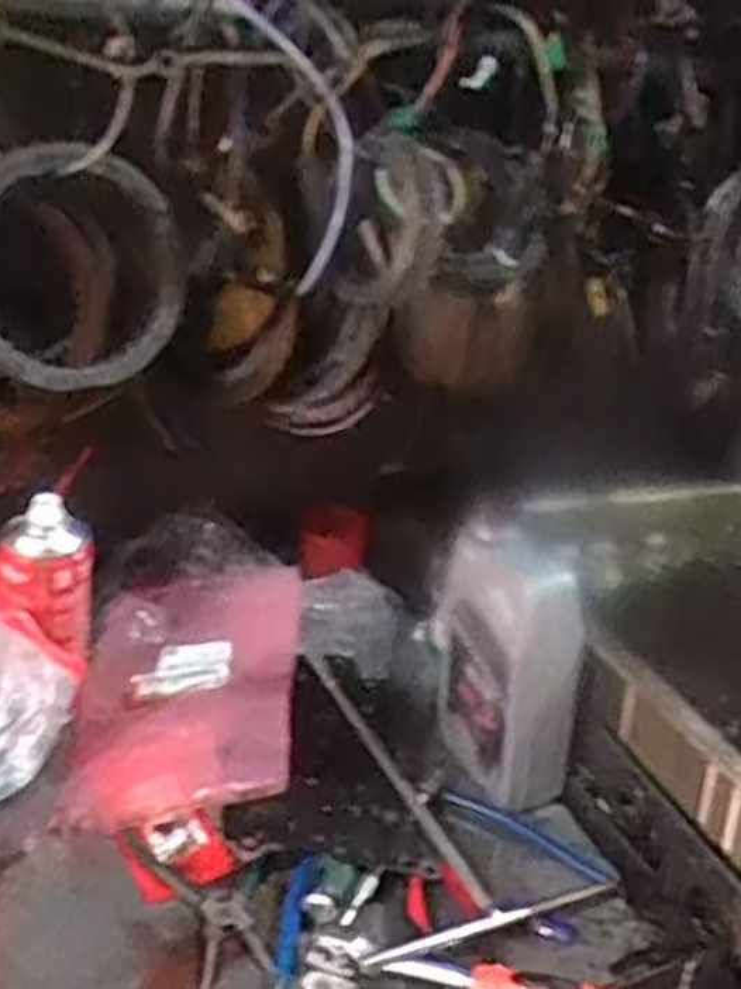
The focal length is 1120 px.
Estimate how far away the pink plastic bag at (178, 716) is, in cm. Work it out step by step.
Endpoints: (183, 579), (182, 814)
True size ≈ 19.5 cm
Size in pixels = sqrt((183 - 182)^2 + (814 - 579)^2) = 235 px
Distance = focal length * true size / size in pixels = 1120 * 19.5 / 235 = 92.9 cm
